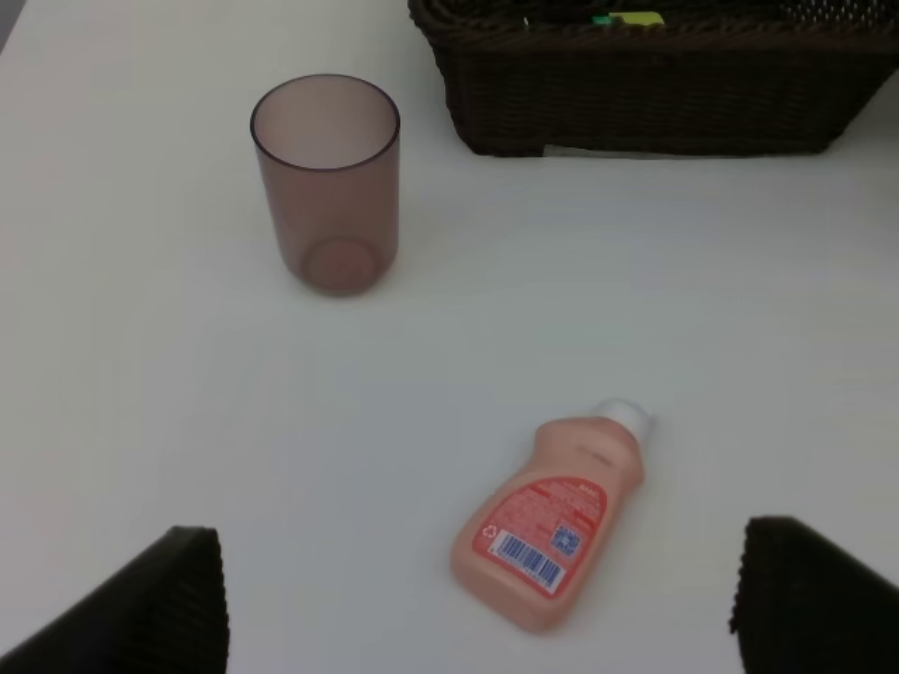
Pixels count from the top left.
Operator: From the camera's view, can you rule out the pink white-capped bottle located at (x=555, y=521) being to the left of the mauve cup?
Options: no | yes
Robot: yes
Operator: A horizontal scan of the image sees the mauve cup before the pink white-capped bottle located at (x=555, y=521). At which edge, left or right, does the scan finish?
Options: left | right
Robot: right
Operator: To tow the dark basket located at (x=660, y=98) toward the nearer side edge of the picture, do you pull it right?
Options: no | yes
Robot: yes
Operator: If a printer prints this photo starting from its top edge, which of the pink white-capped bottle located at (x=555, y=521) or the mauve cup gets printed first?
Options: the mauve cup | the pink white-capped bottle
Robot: the mauve cup
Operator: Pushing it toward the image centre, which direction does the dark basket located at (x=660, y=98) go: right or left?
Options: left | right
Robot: left
